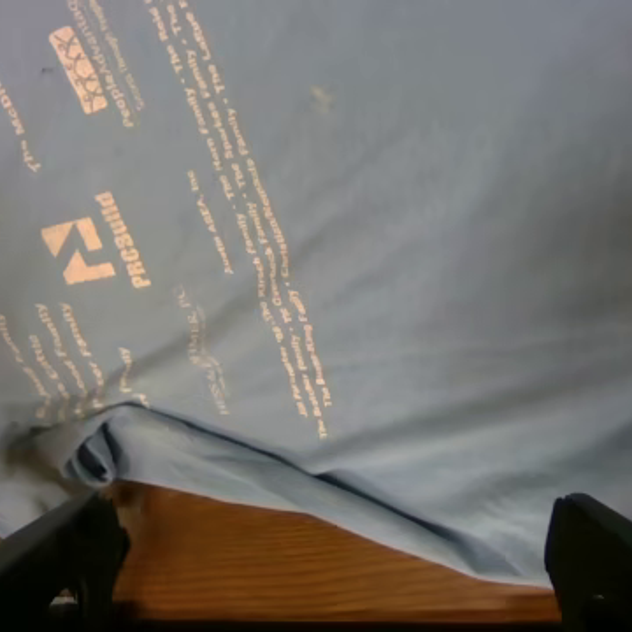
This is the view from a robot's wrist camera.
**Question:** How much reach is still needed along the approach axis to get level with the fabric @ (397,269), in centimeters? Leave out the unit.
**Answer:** 17.7

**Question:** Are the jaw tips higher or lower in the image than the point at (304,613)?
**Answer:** higher

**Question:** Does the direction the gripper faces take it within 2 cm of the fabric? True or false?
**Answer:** false

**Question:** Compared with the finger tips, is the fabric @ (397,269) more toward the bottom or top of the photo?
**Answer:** top

